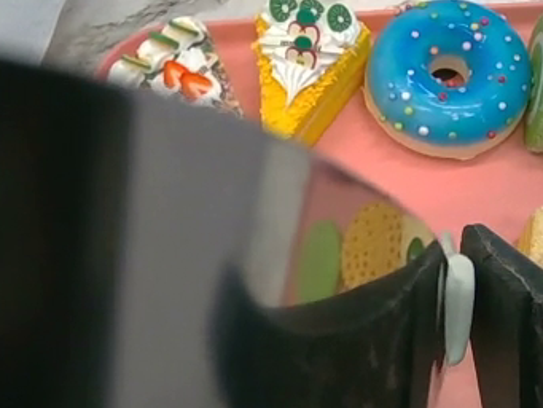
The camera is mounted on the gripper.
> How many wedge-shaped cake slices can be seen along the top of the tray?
Two slices
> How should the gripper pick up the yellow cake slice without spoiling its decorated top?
Grip gently by its sides
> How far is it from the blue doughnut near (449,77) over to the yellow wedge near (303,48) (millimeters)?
Roughly 66 millimeters.
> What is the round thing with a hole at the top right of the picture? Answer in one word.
Doughnut
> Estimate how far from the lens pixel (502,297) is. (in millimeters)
Roughly 105 millimeters.
